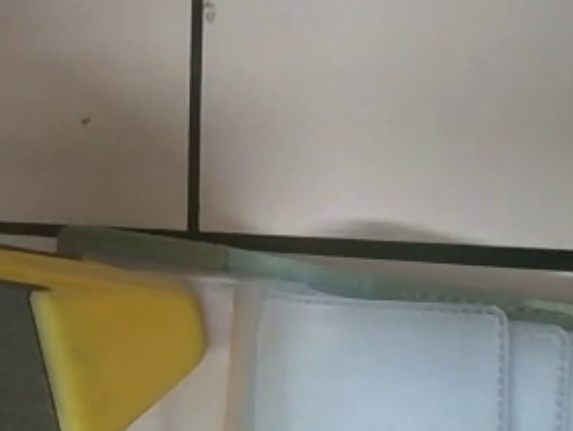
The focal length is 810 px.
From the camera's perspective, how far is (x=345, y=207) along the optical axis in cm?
17.5

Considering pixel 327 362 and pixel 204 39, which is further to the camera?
pixel 204 39

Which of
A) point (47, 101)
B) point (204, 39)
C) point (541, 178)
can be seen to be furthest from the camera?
point (47, 101)

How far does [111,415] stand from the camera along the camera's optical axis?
0.155 meters

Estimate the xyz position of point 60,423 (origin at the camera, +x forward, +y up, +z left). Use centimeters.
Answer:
(14.9, -3.9, 4.3)

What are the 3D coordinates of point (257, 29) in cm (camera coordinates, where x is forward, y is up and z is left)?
(19.0, 4.3, 0.7)

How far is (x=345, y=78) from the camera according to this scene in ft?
0.576

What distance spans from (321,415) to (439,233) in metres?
0.049

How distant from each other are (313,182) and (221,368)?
50 mm

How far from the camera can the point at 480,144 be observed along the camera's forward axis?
15.8 centimetres

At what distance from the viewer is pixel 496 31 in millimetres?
156

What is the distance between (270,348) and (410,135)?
0.193 ft

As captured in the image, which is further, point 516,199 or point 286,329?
point 286,329

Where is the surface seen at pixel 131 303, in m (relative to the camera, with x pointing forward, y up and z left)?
(0.161, -0.018, 0.031)

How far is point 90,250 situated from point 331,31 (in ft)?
0.307

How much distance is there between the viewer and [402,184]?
6.59 inches

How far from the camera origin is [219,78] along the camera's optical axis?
19.7 centimetres

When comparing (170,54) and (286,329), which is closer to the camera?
(286,329)

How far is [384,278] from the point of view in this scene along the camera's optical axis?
0.557 ft

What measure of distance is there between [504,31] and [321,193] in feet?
0.168

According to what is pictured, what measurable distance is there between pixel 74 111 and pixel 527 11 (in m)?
0.130

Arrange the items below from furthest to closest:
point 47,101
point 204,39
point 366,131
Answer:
1. point 47,101
2. point 204,39
3. point 366,131

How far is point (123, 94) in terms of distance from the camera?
21.7cm
